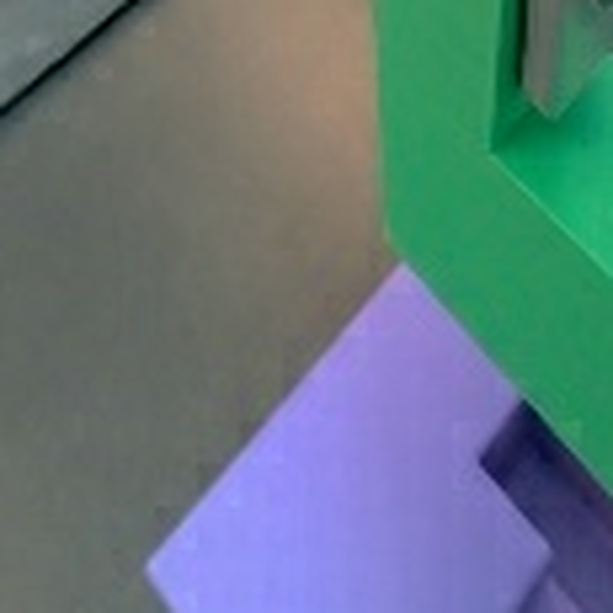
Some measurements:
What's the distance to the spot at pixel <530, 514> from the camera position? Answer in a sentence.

Its depth is about 314 mm.

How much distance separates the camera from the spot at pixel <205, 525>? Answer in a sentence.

Its depth is about 302 mm.

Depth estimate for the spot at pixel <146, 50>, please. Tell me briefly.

Roughly 468 mm from the viewpoint.

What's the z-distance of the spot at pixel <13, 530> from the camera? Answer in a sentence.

That's 373 mm.

